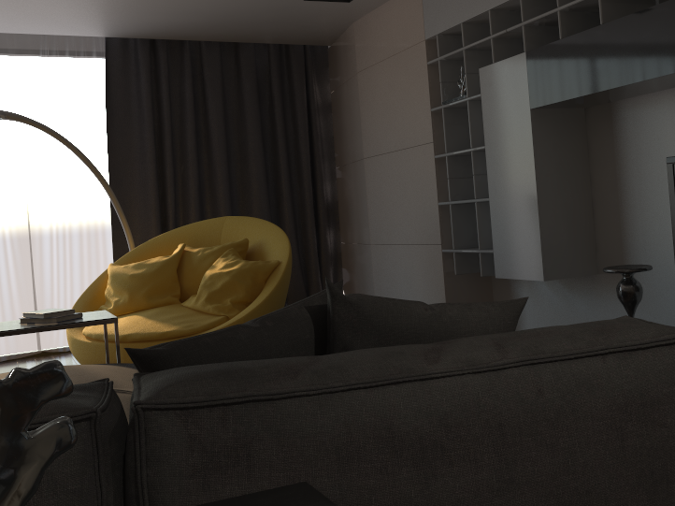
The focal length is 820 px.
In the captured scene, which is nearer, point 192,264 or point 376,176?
point 192,264

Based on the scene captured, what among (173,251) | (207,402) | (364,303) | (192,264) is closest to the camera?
(207,402)

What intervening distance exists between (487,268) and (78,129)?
3724 millimetres

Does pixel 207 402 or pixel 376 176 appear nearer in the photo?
pixel 207 402

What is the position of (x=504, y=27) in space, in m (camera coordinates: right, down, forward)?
(1.00, -1.34, 4.79)

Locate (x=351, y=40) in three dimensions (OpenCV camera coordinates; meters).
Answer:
(0.11, -1.75, 6.69)

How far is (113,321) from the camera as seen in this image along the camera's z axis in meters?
3.82

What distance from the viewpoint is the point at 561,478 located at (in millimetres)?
1412

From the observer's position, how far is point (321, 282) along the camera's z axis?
7654mm

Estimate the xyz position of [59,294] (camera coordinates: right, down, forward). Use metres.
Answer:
(-2.27, 0.33, 6.90)

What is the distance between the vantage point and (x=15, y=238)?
6.73 m

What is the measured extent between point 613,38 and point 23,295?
5.01 metres

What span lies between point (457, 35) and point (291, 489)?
184 inches

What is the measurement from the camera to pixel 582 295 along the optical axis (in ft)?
15.8

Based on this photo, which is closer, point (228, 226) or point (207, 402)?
point (207, 402)

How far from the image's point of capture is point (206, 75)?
7021 millimetres

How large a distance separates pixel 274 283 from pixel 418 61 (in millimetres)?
1918

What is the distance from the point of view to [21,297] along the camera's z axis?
676cm

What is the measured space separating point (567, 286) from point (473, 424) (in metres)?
3.73

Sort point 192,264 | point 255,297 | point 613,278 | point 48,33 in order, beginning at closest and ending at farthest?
point 613,278
point 255,297
point 192,264
point 48,33

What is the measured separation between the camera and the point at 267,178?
7439mm

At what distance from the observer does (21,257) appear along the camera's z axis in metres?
6.74

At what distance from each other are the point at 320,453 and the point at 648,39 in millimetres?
2977
